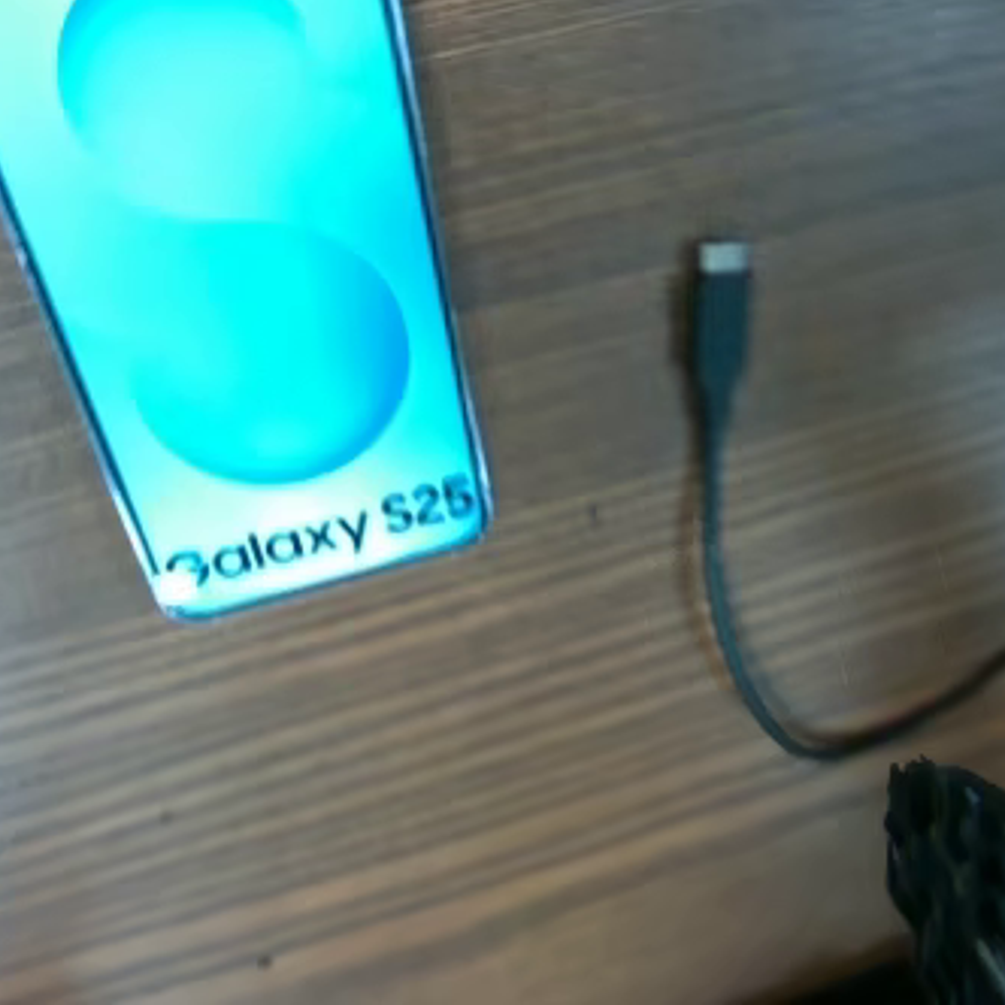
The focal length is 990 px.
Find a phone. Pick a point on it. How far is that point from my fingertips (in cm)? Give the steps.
Where the fingertips would meet: pixel (443, 811), depth ≈ 9.5 cm
Phone: pixel (171, 52), depth ≈ 15.2 cm
Forward = object depth - fingertip depth = 15.2 - 9.5 = 5.7 cm
Right of the fingertips ≈ -4.3 cm
Down from the fingertips ≈ -9.8 cm
Distance = √(forward² + right² + down²) = √(5.7² + (-4.3)² + (-9.8)²) = 12.1 cm
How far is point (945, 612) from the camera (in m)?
0.27
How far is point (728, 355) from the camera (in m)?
0.21
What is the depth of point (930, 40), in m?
0.19
